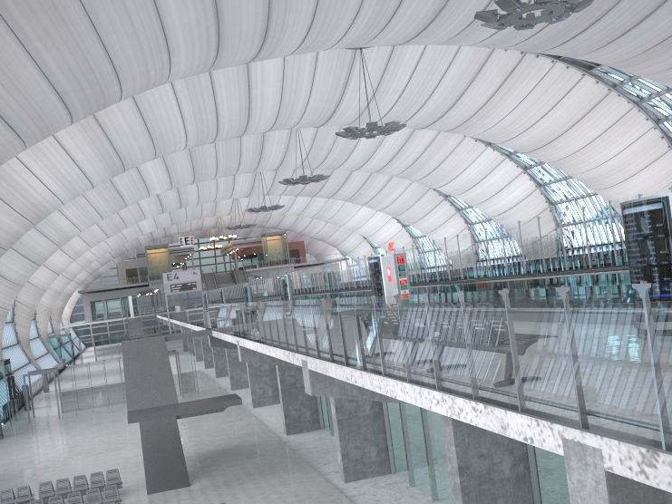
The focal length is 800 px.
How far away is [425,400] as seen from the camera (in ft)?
29.7

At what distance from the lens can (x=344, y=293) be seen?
100 ft

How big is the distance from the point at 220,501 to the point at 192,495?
1.73 m

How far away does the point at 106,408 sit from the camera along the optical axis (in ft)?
170

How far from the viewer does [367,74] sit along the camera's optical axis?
158 feet

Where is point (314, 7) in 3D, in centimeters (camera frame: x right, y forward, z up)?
(-83, 3131, 945)

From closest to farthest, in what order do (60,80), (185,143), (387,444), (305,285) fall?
(387,444), (60,80), (305,285), (185,143)

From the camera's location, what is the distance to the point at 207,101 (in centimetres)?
4631

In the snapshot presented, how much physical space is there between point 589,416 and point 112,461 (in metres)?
31.5

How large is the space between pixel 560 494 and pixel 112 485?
15507 mm

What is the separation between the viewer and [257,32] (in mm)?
31836

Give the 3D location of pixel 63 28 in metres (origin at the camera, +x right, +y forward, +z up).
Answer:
(-8.88, 26.81, 7.29)

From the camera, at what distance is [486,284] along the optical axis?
715 inches

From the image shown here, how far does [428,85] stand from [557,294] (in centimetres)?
4552

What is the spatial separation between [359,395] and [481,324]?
8.43m

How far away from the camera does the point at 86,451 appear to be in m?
37.5

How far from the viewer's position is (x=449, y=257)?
24039mm

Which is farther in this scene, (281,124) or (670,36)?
(281,124)

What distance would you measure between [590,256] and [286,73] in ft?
107

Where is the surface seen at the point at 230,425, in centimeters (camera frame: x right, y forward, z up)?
(-509, 3928, -844)

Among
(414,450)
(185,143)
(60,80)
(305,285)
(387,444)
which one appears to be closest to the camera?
(414,450)

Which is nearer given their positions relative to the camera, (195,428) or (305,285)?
(195,428)
